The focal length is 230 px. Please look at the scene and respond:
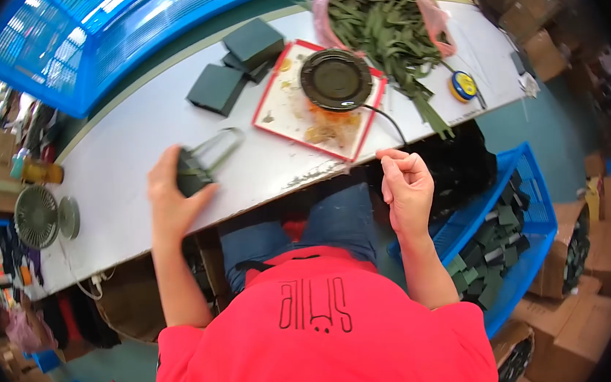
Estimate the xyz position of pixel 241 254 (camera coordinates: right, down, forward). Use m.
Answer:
(-0.149, 0.148, 0.497)

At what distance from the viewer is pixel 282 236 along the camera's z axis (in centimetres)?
55.7

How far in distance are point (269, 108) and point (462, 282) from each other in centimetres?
93.0

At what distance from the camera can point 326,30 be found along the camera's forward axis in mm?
379

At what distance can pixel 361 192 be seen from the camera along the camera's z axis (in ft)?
1.823

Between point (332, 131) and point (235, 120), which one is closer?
point (332, 131)

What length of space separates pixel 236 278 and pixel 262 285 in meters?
0.242

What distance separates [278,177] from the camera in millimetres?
386

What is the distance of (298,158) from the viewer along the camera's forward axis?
15.32 inches

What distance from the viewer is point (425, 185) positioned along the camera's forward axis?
0.872ft

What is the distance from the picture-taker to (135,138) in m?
0.381

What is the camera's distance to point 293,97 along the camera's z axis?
0.389m

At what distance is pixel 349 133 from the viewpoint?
35.4 centimetres

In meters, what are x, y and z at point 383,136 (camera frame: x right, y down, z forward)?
(0.157, -0.108, 0.420)

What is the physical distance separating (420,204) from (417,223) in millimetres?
26

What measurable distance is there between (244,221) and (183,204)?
0.878 feet

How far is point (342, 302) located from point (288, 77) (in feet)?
1.263

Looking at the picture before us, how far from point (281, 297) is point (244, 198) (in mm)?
190

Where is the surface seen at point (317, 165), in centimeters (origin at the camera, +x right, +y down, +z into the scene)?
(2.1, -4.4, 38.9)
